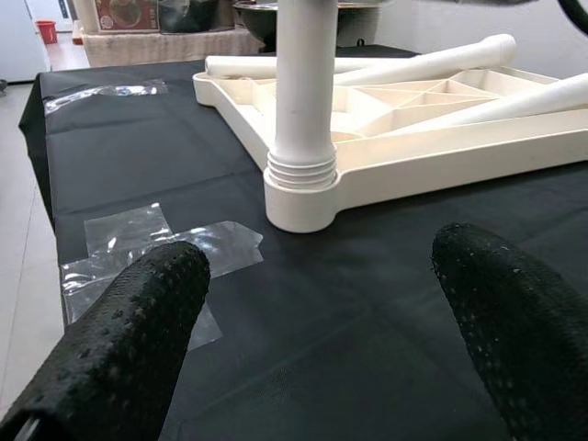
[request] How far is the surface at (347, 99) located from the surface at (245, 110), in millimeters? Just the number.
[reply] 128
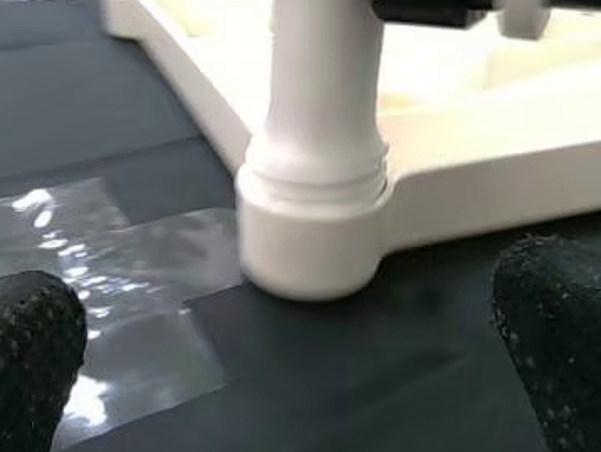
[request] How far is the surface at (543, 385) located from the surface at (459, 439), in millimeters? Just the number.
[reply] 114
